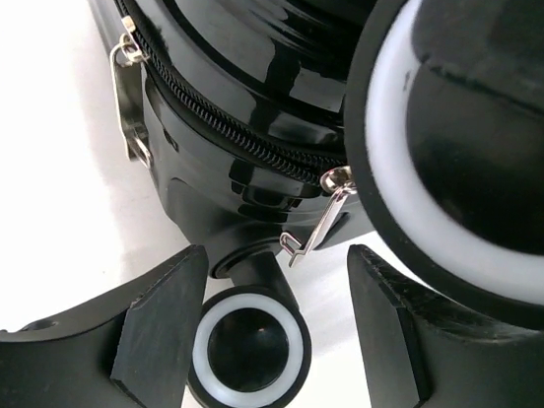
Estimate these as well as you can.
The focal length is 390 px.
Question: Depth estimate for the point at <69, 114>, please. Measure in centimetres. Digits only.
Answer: 24.1

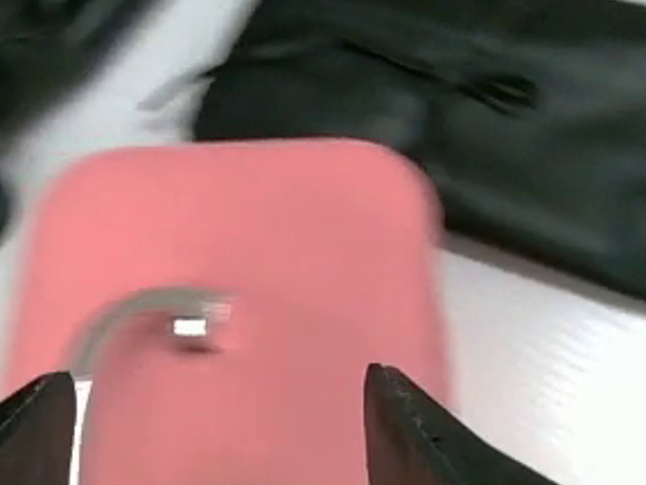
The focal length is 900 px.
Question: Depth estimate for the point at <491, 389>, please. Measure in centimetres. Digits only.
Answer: 36.5

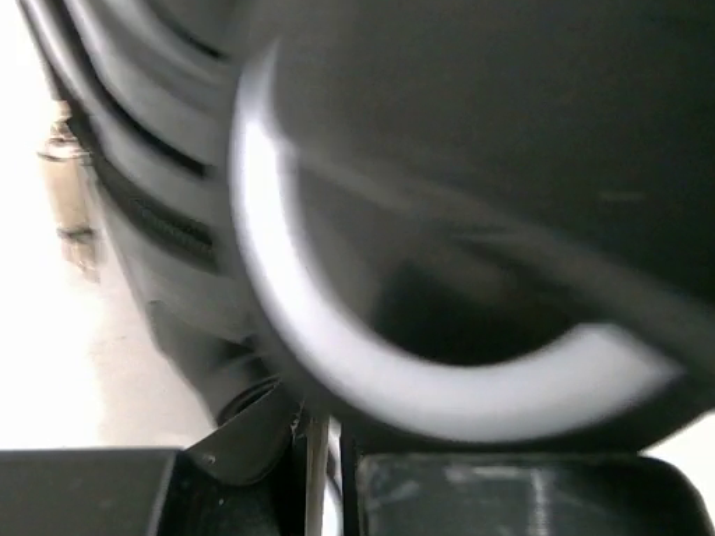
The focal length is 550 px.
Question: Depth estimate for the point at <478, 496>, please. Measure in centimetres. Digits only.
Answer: 3.1

